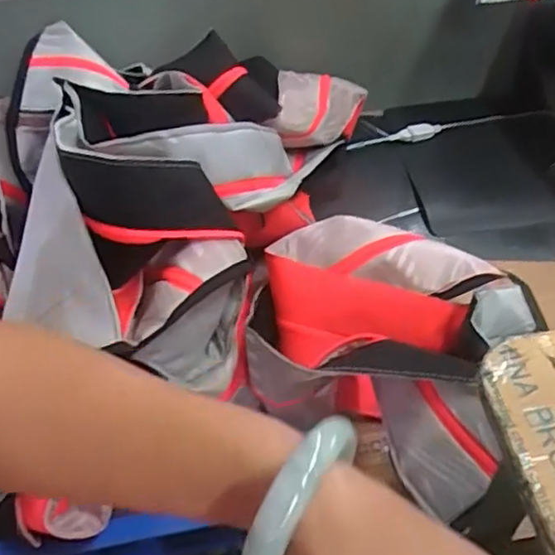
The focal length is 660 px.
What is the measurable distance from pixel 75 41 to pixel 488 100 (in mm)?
639

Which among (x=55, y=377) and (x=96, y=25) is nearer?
(x=55, y=377)

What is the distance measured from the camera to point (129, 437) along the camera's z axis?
0.952ft

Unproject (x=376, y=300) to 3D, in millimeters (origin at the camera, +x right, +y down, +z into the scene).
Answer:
(96, 21, 629)

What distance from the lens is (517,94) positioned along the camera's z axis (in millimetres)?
1002

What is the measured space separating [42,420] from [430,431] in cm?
33.4

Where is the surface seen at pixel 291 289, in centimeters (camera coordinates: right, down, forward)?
(1.4, 1.1, 64.7)

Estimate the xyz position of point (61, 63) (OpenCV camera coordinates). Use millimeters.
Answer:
(-229, -228, 696)

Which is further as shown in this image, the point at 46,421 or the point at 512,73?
the point at 512,73

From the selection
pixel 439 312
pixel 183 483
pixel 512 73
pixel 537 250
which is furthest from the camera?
pixel 512 73

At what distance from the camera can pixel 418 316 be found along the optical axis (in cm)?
63.5

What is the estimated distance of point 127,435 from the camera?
0.954ft

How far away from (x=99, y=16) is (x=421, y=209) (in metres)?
0.49

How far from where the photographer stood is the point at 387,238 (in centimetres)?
66.7

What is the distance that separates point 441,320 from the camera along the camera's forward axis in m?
0.65

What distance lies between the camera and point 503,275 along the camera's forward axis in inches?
25.42

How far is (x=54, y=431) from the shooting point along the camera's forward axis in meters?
0.31

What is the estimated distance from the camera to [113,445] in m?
0.29

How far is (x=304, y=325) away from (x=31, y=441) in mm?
363

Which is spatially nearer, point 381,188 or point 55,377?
point 55,377

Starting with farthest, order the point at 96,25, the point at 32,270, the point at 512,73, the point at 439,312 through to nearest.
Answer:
the point at 512,73
the point at 96,25
the point at 439,312
the point at 32,270

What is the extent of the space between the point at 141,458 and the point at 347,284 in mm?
372

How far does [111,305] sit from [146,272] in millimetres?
60
